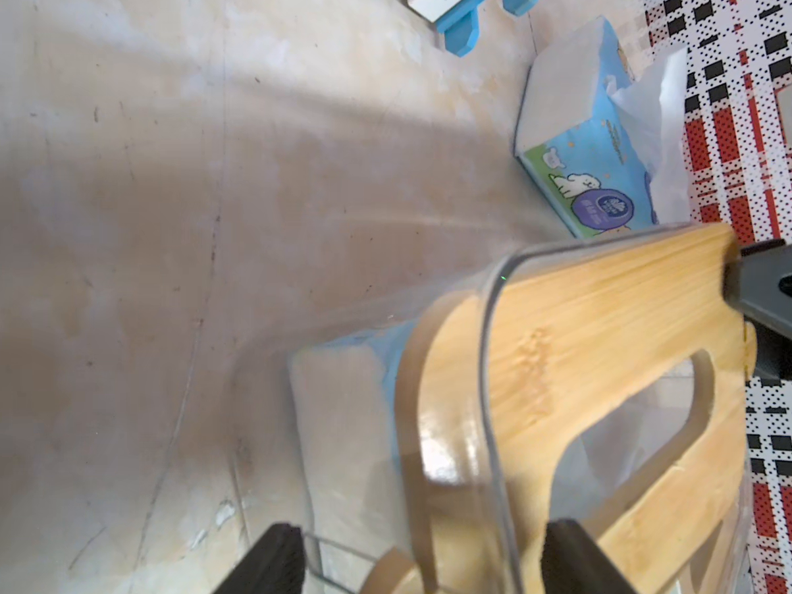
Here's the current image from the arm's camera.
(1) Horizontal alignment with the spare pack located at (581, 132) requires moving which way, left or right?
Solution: right
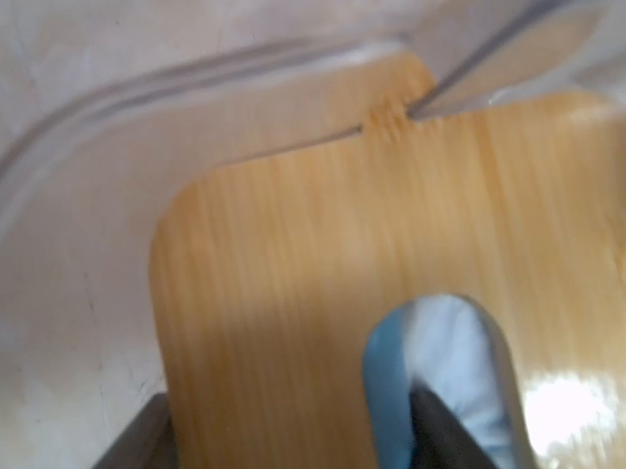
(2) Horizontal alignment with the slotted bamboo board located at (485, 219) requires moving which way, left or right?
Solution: right
